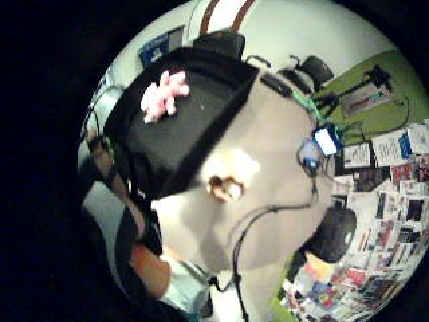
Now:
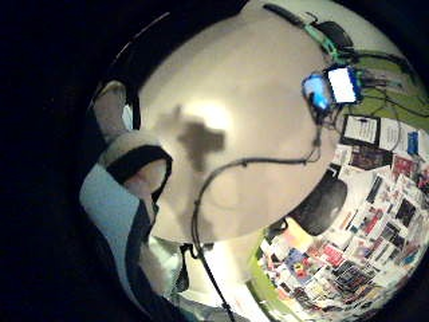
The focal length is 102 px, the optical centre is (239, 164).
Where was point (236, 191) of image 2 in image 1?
[256, 232]
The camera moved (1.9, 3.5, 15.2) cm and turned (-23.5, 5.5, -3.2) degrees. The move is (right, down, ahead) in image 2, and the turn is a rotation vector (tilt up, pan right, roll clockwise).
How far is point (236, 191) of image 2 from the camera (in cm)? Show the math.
Match in image 1: (256, 232)
Lens distortion: too large to triangulate
Depth by eye ~ 20.3 cm
